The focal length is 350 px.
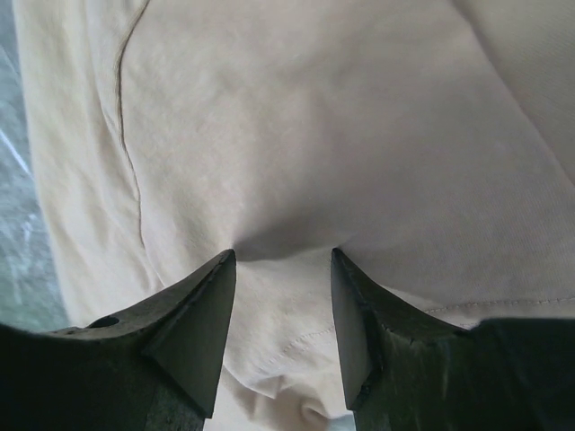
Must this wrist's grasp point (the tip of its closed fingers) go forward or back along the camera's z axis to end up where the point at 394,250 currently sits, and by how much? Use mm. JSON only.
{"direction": "back", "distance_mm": 20}

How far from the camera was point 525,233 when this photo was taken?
0.11 meters

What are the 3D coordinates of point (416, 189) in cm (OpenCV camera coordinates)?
(4.1, -0.8, 12.0)

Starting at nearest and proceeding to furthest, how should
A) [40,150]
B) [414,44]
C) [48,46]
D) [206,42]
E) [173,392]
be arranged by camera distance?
[173,392], [414,44], [206,42], [48,46], [40,150]

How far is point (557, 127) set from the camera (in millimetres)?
95

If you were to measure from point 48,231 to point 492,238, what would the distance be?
24.9 cm

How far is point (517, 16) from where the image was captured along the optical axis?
8.6 centimetres

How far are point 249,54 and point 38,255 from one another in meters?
0.25

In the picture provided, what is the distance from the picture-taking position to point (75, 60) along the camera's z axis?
0.15m

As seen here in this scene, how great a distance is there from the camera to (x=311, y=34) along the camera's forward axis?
4.22 inches

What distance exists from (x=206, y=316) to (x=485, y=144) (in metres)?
0.10

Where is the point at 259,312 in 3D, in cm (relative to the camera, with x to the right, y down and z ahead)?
(-1.7, 4.8, 17.1)

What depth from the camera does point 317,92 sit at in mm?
116

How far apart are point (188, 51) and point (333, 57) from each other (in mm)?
54

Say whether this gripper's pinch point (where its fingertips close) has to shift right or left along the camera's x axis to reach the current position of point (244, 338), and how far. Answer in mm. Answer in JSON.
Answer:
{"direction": "left", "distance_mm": 20}

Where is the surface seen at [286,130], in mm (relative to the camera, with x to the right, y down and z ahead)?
(-3, -29, 125)

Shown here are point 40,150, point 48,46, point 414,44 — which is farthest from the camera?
point 40,150

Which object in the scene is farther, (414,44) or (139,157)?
(139,157)

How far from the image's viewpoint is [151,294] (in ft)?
0.67

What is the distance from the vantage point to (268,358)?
0.18 metres

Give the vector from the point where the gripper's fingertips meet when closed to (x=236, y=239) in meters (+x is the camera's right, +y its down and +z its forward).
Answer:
(-0.020, -0.007, 0.004)

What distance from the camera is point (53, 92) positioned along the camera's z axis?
0.17 m

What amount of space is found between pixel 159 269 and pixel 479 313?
15.1cm

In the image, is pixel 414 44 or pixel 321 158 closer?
pixel 414 44

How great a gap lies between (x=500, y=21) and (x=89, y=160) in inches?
7.16

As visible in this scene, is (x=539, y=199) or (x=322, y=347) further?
(x=322, y=347)

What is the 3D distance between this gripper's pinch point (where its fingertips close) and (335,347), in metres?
0.05
